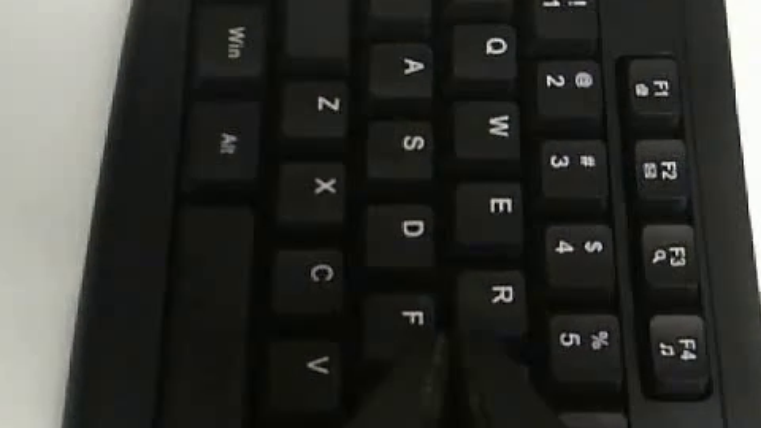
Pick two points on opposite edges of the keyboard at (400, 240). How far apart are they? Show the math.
True size ≈ 14.5 cm
Opposite edges: (86, 264), (746, 215)
Apparent size = sqrt((746 - 86)^2 + (264 - 215)^2) = 662 px
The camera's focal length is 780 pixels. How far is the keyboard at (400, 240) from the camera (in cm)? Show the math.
Depth = focal length * true size / apparent size = 780 * 14.5 / 662 = 17.1 cm
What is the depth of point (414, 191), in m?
0.171
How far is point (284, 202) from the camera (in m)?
0.168
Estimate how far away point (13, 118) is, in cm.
19.1
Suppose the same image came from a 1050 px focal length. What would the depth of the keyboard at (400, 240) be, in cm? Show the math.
Depth = focal length * true size / apparent size = 1050 * 14.5 / 662 = 23.0 cm
